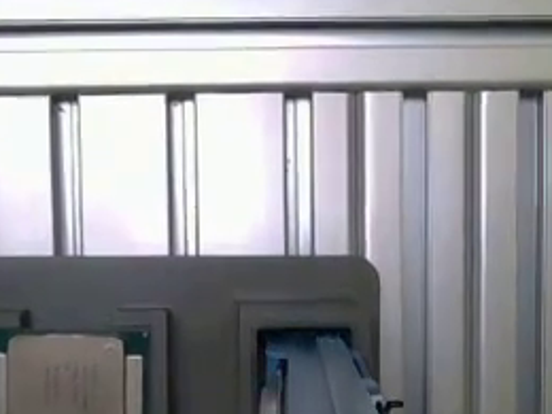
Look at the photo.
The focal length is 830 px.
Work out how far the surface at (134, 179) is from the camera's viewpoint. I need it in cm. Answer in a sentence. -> The estimated depth of the surface at (134, 179) from the camera is 28.3 cm.
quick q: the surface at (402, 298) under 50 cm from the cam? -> Yes
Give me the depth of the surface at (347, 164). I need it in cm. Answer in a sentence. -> In camera coordinates, the surface at (347, 164) has a depth of 28.7 cm.
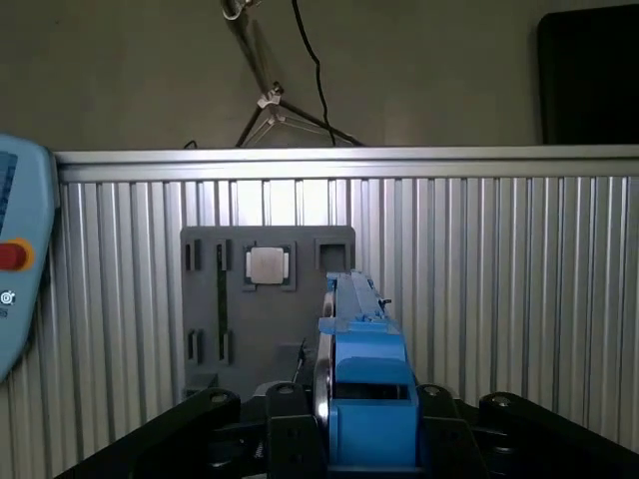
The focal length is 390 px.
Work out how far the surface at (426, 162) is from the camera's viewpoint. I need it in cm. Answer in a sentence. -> The estimated depth of the surface at (426, 162) from the camera is 47.3 cm.
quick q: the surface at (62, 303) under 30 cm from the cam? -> No
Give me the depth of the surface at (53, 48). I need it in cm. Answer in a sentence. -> In camera coordinates, the surface at (53, 48) has a depth of 124.0 cm.
